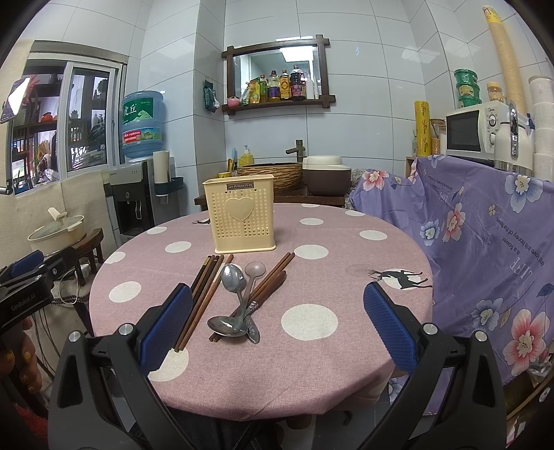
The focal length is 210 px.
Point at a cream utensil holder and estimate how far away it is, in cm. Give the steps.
Location: (239, 217)
Edge pixels: (209, 216), (273, 212)
Size in the image = sqrt((273 - 209)^2 + (216 - 212)^2) = 64 px
Actual size ≈ 13.0 cm
Depth = focal length * actual size / size in the image = 210 * 13.0 / 64 = 42.7 cm
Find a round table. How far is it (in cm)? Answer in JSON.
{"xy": [346, 222], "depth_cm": 60.2}
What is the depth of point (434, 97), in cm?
91.3
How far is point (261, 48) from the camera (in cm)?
112.7
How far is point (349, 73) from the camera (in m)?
1.11
